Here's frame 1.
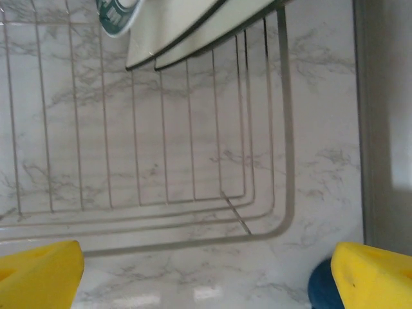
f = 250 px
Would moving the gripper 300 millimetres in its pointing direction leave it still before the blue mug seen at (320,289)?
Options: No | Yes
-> No
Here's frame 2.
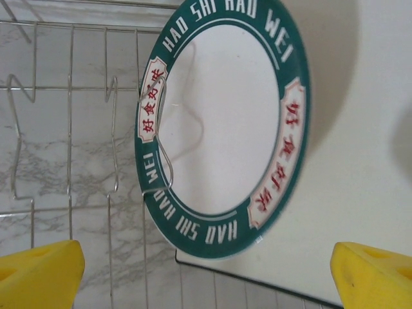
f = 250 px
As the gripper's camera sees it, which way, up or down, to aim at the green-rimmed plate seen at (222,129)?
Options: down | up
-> up
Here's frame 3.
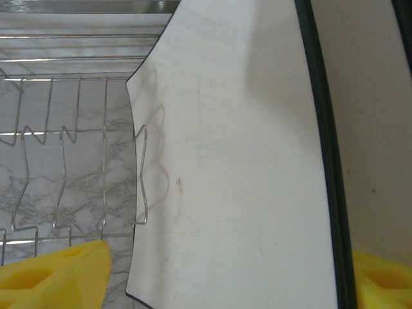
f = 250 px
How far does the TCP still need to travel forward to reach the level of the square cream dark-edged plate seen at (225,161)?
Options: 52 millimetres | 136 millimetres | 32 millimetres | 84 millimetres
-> 52 millimetres
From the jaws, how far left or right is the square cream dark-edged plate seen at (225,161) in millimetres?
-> Right by 9 millimetres.
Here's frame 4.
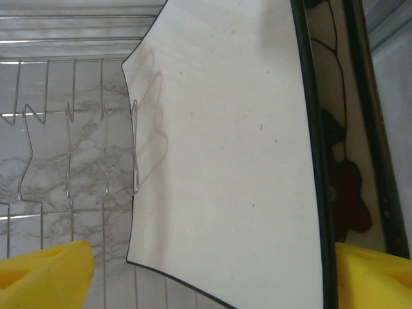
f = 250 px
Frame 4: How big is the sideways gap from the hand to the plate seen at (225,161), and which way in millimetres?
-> Right by 9 millimetres.
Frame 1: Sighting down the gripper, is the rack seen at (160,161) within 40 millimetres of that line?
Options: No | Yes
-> No
